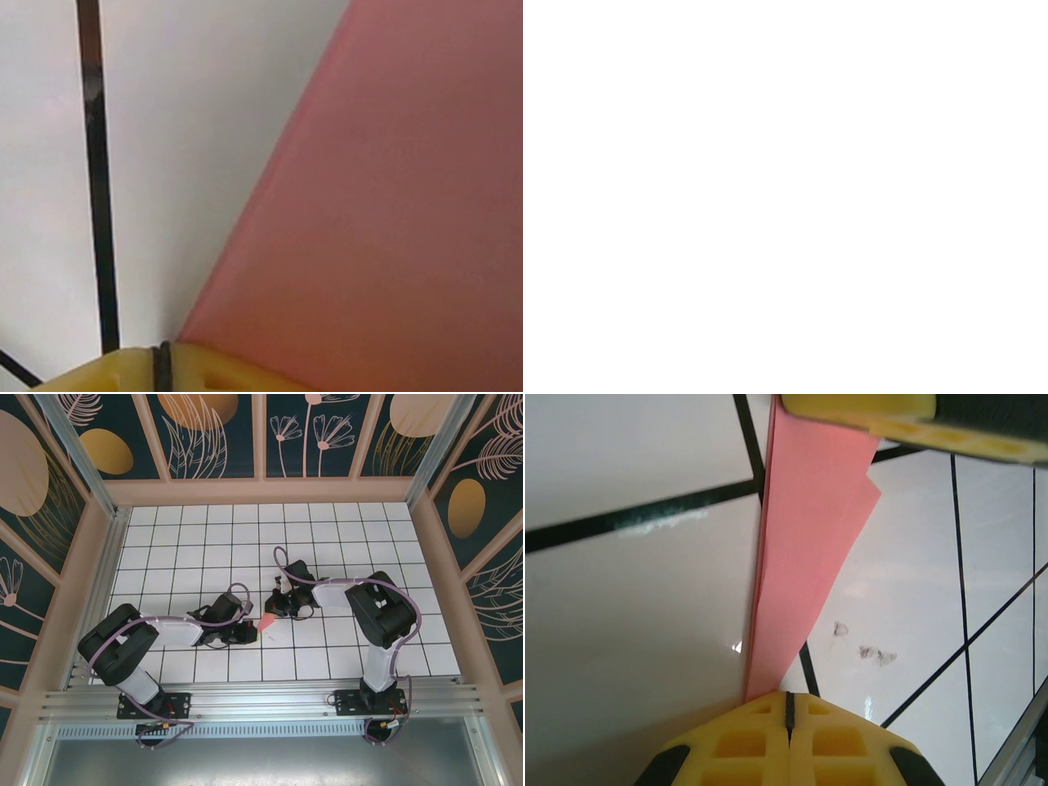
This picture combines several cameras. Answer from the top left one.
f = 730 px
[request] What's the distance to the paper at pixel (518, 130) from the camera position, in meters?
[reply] Roughly 0.058 m.
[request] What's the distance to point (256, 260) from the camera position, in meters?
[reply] Roughly 0.081 m.
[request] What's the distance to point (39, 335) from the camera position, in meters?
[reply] Roughly 0.118 m.
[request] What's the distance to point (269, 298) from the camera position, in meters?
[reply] Roughly 0.082 m.
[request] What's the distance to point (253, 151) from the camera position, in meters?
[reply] Roughly 0.075 m.
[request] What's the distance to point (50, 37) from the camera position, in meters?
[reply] Roughly 0.087 m.
